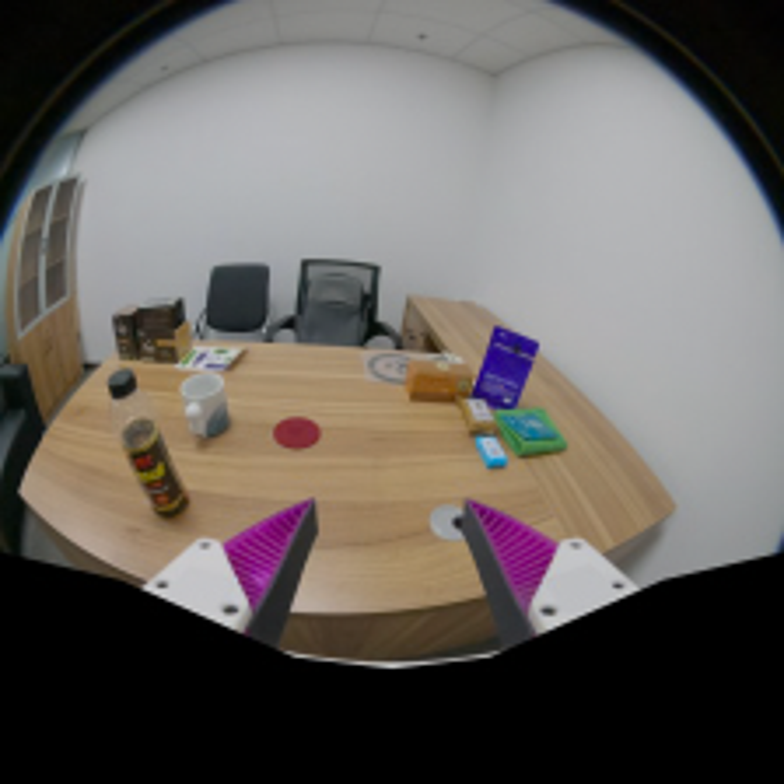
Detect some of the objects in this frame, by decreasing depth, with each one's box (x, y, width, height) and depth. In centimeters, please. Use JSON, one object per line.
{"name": "black office chair", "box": [196, 262, 74, 74], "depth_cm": 150.0}
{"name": "black office chair", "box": [266, 259, 136, 91], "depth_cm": 140.9}
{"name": "purple pouch", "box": [472, 326, 67, 84], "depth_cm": 72.0}
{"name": "small brown box", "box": [406, 360, 66, 42], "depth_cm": 69.6}
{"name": "green packet", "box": [494, 410, 73, 45], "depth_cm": 64.2}
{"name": "small brown box", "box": [136, 322, 56, 42], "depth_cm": 64.1}
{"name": "small brown box", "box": [455, 399, 42, 35], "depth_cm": 63.9}
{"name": "dark brown box", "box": [136, 298, 50, 34], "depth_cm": 61.3}
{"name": "small blue box", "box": [476, 434, 32, 35], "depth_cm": 57.7}
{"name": "red round coaster", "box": [273, 416, 49, 32], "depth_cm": 55.9}
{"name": "white mug", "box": [178, 374, 50, 64], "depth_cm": 52.6}

